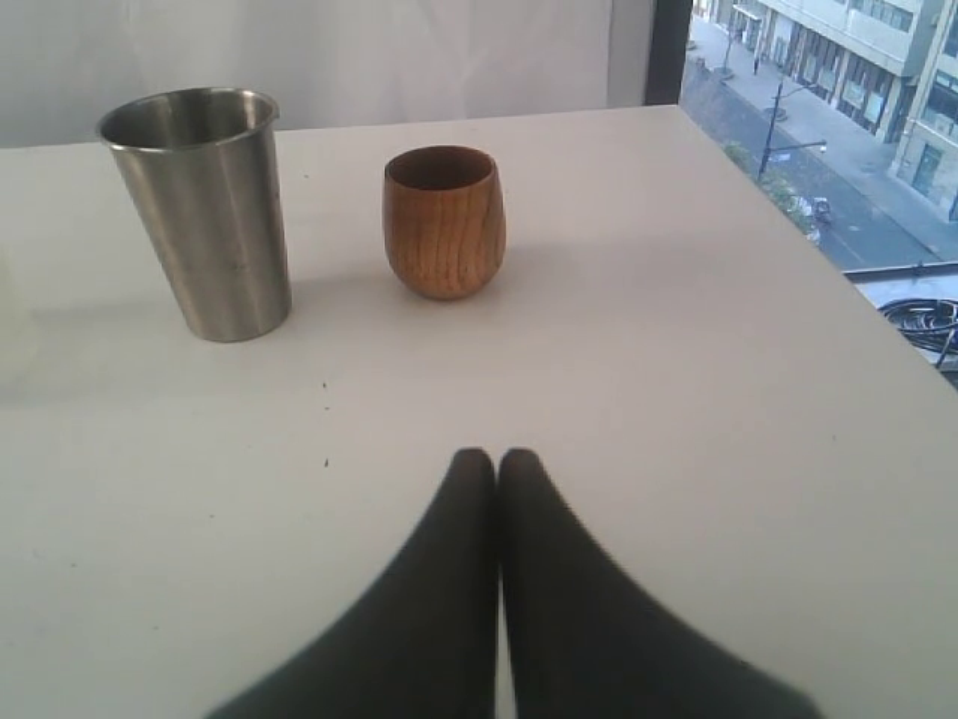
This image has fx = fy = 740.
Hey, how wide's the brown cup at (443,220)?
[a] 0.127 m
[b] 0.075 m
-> b
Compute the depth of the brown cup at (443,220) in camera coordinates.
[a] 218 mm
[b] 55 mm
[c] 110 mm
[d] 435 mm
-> d
